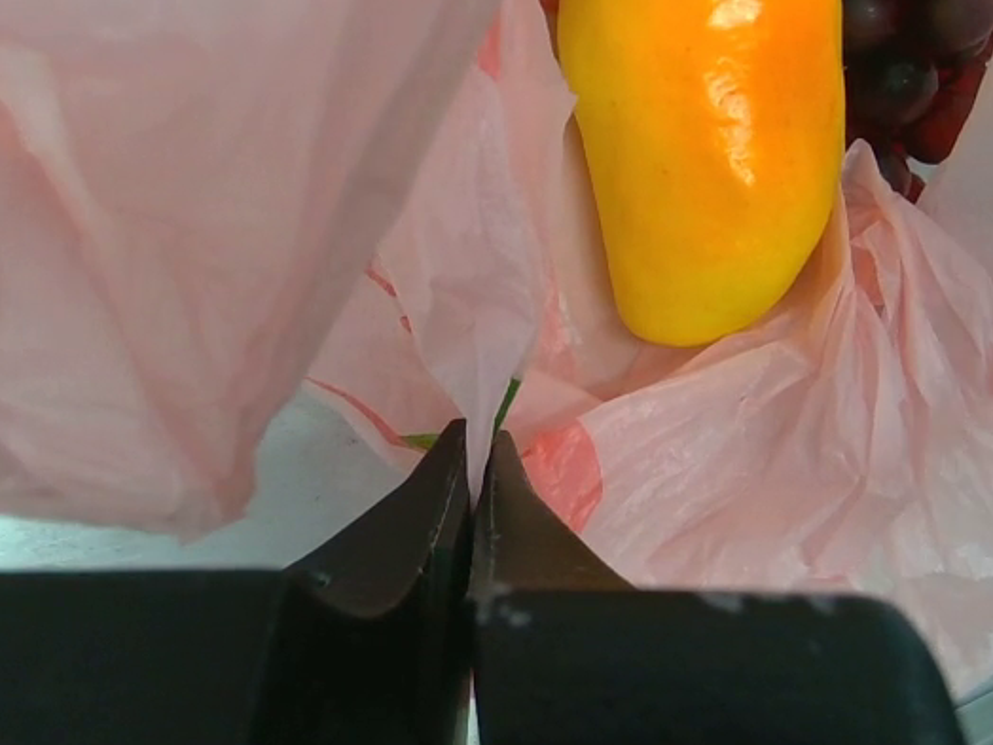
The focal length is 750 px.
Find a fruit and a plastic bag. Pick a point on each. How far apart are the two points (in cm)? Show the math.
Fruit: pixel (700, 6), depth: about 15.3 cm
Plastic bag: pixel (901, 438), depth: about 18.6 cm
Difference in the image plane: about 11.0 cm
Depth difference = 18.6 - 15.3 = 3.3 cm
Total distance = sqrt(difference in the image plane^2 + depth difference^2) = sqrt(11.0^2 + 3.3^2) = 11.5 cm
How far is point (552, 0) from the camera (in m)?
0.172
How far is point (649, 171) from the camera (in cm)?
16.5
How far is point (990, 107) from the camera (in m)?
0.186
